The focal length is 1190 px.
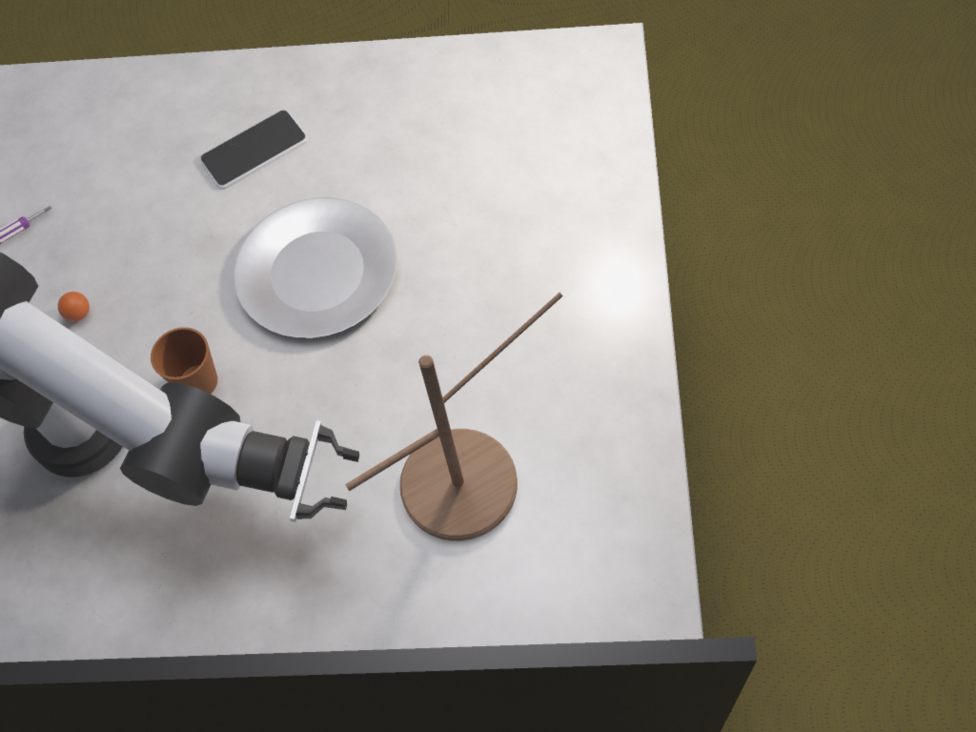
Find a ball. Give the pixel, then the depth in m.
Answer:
(73, 306), 1.546 m

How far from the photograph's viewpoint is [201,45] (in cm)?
299.4

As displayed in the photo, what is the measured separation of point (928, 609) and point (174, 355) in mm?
1480

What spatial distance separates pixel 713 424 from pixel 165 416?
140.1 centimetres

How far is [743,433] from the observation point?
2396 mm

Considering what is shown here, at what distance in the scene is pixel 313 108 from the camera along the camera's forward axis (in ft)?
5.624

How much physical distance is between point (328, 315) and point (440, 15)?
5.418ft

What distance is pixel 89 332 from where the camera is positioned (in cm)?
156.8

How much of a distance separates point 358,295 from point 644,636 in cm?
56.9

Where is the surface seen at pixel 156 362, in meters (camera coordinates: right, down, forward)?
(-0.407, -0.004, 1.459)

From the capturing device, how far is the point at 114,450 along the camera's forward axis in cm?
146.8

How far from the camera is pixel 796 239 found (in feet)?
8.515

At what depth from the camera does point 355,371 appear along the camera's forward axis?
1.510 m

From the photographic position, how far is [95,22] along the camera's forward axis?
3.059m

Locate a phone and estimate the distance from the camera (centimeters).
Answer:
[254,149], 167.7 centimeters

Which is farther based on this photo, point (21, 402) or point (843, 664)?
point (843, 664)

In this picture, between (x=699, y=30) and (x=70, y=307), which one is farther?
(x=699, y=30)

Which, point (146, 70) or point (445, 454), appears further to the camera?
point (146, 70)

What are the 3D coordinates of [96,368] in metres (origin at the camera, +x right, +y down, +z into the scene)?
(-0.407, 0.002, 1.235)
